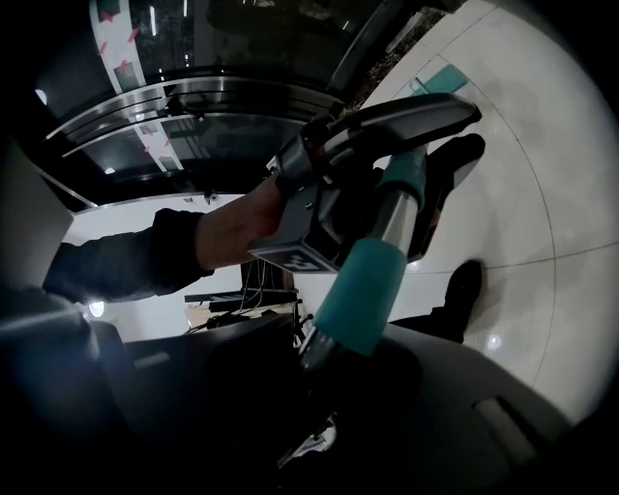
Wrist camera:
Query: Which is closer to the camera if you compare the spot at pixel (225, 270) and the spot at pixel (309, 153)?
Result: It looks like the spot at pixel (309, 153) is nearer.
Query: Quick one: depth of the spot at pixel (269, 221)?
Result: Close to 0.15 m.
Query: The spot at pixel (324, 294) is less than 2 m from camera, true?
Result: yes
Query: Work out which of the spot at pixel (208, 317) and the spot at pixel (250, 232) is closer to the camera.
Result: The spot at pixel (250, 232), I think.
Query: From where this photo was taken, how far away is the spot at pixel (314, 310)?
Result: Maybe 1.53 m.
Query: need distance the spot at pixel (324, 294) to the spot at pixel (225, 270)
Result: Approximately 2.22 m.
